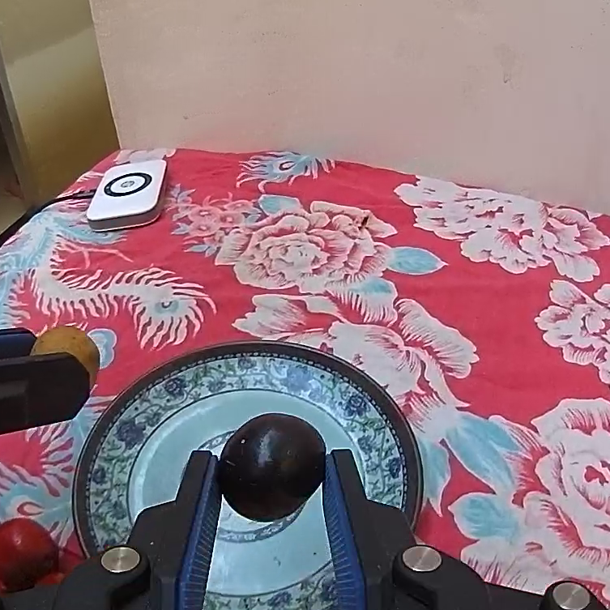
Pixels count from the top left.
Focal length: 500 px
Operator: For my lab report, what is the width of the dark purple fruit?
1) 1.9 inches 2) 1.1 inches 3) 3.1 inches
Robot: 2
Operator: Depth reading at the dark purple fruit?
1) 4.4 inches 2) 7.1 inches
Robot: 1
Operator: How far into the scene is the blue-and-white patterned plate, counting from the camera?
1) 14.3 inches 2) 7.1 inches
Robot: 2
